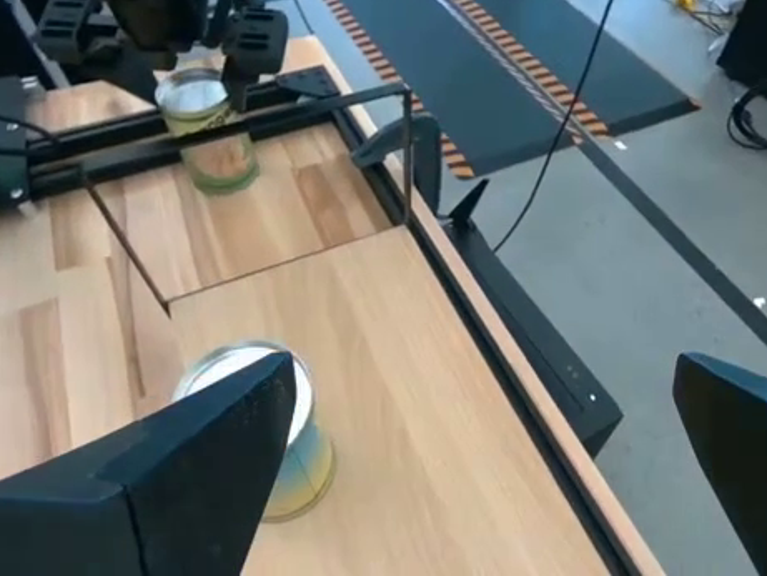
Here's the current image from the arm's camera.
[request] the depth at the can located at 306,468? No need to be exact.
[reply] 29 centimeters
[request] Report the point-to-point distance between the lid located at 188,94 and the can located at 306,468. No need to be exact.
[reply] 33 centimeters
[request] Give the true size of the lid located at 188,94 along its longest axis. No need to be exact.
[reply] 6 centimeters
